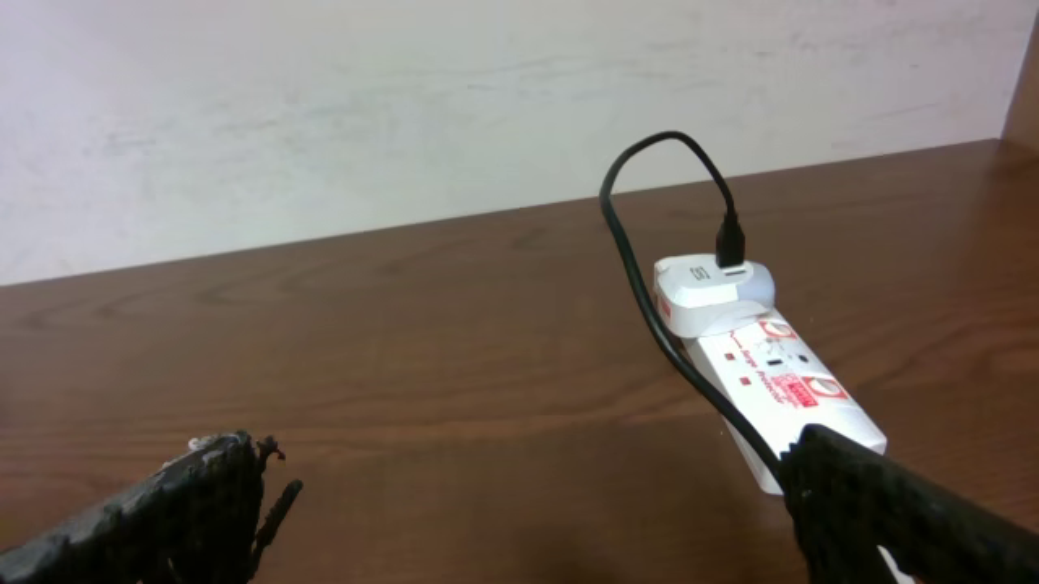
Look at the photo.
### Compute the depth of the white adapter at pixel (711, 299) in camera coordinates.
0.325 meters.

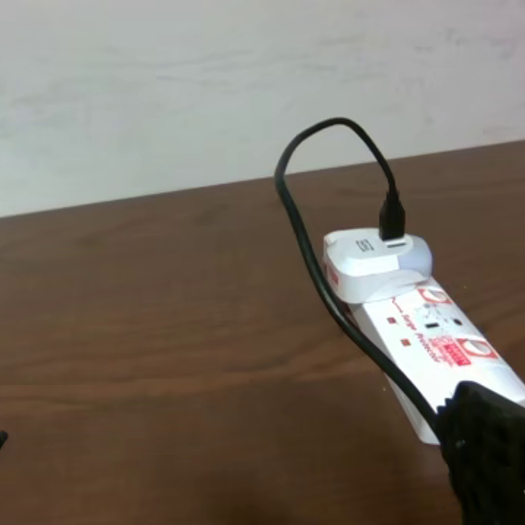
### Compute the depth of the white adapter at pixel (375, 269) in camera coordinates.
0.325 meters.

